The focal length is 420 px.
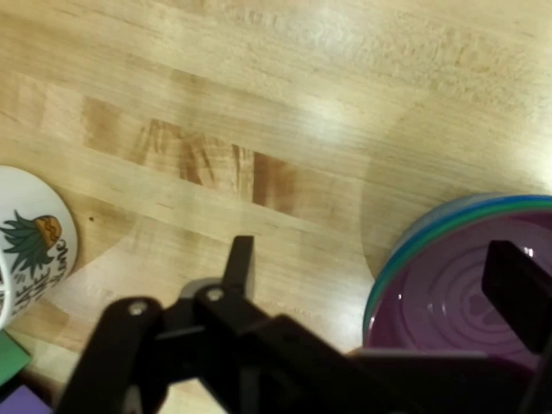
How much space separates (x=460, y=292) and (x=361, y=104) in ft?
0.338

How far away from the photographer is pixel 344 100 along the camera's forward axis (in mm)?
194

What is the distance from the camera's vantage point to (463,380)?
85mm

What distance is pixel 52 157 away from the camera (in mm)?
232

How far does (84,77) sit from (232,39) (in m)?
0.079

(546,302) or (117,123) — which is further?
(117,123)

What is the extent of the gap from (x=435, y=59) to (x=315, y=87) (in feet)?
0.177

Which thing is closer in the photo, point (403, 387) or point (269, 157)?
point (403, 387)

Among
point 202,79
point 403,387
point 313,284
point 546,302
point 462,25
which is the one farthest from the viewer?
point 313,284

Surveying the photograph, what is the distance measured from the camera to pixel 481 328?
20.8 centimetres

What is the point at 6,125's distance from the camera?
231 mm

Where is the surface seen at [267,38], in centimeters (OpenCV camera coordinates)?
(-0.4, -7.7, 19.2)

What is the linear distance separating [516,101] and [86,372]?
7.43 inches

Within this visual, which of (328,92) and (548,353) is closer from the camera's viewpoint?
(548,353)

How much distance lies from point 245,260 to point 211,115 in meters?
0.098

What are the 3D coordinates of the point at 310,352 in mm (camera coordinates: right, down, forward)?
(7, 29, 85)

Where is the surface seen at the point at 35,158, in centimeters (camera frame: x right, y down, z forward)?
(-13.0, -2.6, 23.4)

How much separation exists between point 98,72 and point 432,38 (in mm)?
159

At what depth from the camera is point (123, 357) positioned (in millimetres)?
89

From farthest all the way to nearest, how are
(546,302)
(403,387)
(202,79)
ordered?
(202,79), (546,302), (403,387)

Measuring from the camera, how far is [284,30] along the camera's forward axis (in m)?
0.190

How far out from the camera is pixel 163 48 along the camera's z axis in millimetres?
203

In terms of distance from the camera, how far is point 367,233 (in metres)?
0.210
